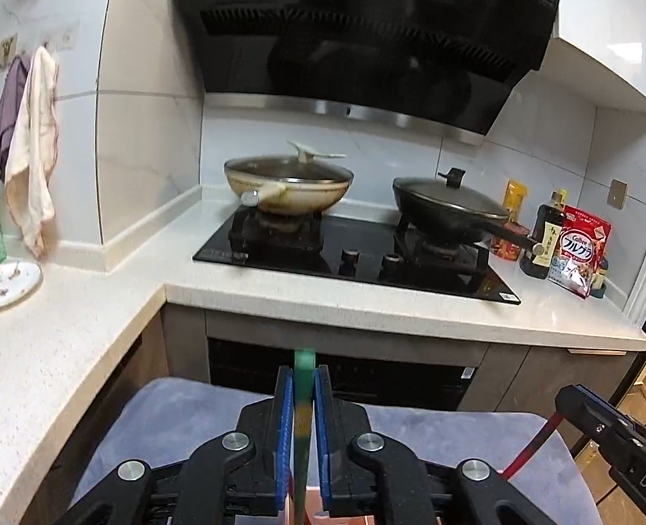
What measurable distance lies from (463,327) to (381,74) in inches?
27.38

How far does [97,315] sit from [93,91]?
40.0 centimetres

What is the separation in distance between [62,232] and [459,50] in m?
1.02

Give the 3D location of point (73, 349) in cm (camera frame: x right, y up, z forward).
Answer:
(-35.4, -11.9, 37.8)

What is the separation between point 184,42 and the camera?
0.73m

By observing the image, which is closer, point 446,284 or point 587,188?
point 446,284

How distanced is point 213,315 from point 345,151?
69.8 cm

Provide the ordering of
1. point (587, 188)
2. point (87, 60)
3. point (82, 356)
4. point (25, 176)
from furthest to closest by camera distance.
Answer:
1. point (587, 188)
2. point (25, 176)
3. point (87, 60)
4. point (82, 356)

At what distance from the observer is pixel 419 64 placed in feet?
2.62

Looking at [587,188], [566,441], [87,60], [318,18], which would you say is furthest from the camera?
[587,188]

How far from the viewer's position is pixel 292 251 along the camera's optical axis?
0.79 m

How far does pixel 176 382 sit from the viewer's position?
44.3cm

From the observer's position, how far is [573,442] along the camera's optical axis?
846 millimetres

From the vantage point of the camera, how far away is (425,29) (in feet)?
2.08

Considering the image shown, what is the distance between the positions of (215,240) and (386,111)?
623 millimetres

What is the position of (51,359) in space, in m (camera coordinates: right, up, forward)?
(-0.378, -0.128, 0.348)

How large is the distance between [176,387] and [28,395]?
220 millimetres

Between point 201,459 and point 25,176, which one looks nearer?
point 201,459

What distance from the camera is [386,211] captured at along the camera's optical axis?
1116mm

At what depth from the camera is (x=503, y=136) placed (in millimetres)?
1016

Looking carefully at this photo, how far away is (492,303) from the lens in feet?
2.31

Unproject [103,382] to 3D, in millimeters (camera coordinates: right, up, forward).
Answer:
(-307, -165, 385)

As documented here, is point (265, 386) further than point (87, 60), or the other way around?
point (265, 386)
